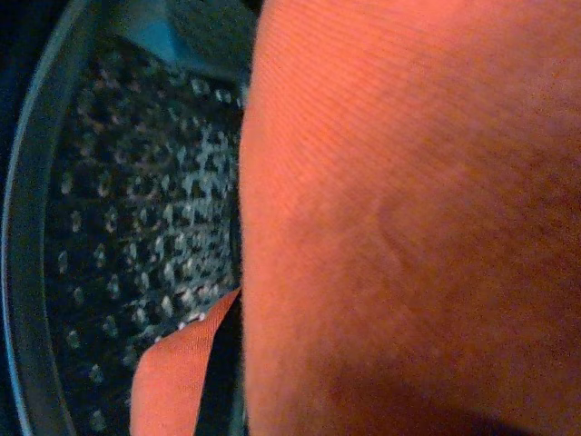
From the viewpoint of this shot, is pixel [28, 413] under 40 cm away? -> yes
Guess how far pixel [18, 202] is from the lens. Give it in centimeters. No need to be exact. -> 18
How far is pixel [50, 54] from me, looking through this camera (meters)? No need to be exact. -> 0.16
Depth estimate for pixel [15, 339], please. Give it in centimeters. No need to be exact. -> 18
